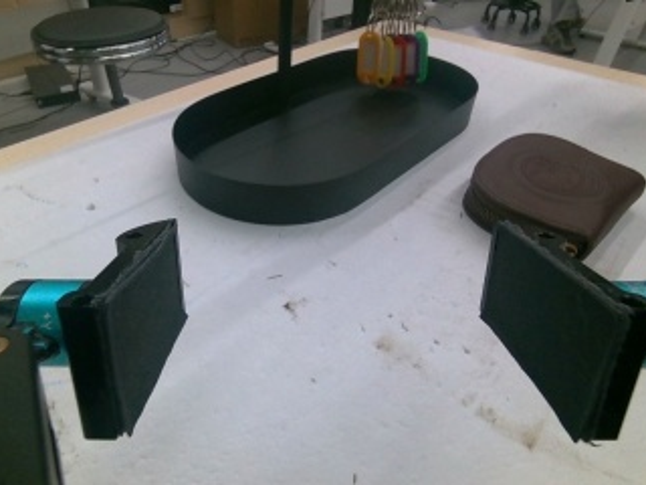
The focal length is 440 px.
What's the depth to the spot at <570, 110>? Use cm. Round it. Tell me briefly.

From where the picture was taken, the spot at <570, 110> is about 45 centimeters away.

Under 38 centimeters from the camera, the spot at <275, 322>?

yes

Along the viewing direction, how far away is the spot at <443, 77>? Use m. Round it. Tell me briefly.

Looking through the camera, the spot at <443, 77> is about 0.44 meters away.

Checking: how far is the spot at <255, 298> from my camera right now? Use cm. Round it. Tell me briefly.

Along the camera's viewing axis, the spot at <255, 298> is 22 centimeters out.

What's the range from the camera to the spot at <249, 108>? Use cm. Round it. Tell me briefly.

From where the picture was taken, the spot at <249, 108> is about 37 centimeters away.

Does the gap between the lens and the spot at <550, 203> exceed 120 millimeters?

yes

